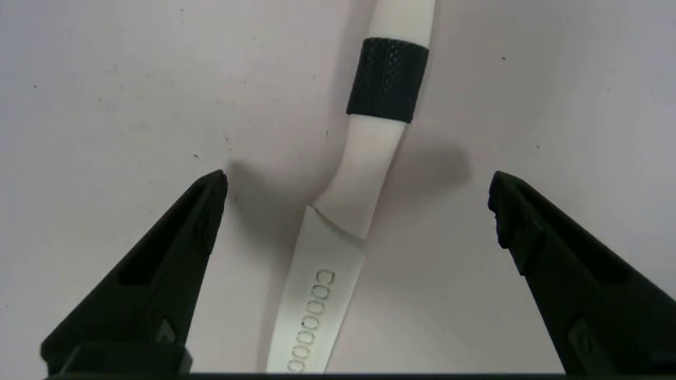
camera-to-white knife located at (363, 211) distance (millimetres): 137
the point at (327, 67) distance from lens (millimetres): 129
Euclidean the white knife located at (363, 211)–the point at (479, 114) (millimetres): 59
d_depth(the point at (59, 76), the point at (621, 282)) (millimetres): 53
